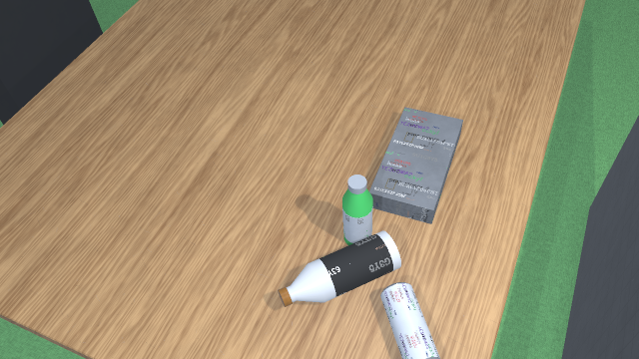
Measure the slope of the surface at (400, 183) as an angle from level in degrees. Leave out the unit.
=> 0
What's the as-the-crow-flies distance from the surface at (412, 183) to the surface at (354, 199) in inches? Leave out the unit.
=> 6.7
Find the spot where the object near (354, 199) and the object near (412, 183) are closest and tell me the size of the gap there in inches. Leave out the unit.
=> 1.7
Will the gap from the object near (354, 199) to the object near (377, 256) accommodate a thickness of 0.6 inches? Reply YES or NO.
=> NO
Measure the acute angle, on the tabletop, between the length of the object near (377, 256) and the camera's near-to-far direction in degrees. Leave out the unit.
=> 69
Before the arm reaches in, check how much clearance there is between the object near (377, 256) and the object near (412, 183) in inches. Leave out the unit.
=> 2.8
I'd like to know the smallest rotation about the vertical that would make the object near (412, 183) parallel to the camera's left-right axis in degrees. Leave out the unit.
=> 69
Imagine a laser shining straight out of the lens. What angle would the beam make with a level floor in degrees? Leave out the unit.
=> 51
